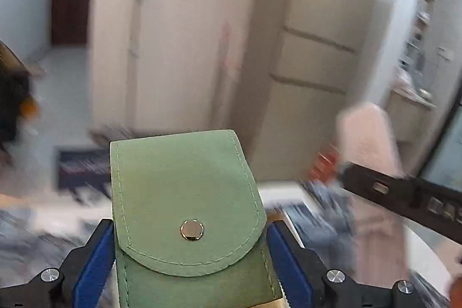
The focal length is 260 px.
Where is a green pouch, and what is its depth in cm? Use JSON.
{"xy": [168, 181], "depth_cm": 12.5}
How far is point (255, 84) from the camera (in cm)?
138.3
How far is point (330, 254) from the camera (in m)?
0.340
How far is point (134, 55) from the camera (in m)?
1.459
